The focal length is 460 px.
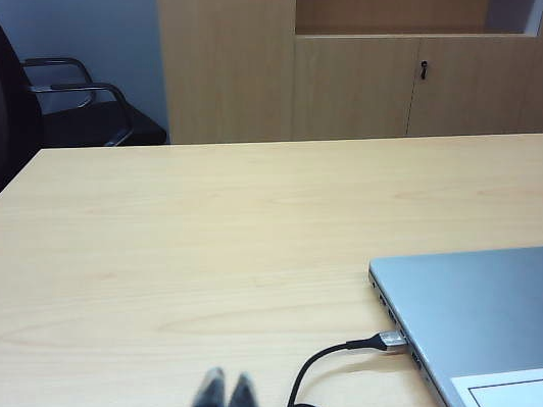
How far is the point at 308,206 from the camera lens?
53.0 centimetres

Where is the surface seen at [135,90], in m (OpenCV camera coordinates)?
(-0.669, -0.556, 2.290)

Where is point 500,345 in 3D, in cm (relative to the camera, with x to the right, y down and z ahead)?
(14.8, 9.2, 30.1)

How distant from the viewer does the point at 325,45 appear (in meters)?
1.852

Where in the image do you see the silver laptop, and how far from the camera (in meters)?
(494, 320), 0.322 meters

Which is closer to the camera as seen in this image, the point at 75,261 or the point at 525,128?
the point at 75,261

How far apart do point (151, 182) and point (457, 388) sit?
0.439m

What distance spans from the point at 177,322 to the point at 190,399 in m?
0.073

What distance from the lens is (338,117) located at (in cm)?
199.6

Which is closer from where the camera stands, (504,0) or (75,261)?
(75,261)

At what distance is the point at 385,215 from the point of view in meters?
0.509

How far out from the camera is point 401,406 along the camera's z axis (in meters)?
0.283

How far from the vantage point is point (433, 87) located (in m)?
1.987

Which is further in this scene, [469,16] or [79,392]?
[469,16]

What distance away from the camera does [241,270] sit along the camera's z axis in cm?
41.3

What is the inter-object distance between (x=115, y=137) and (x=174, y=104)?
0.265 metres

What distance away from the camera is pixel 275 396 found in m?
0.289

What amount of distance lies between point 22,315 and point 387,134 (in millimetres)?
1884
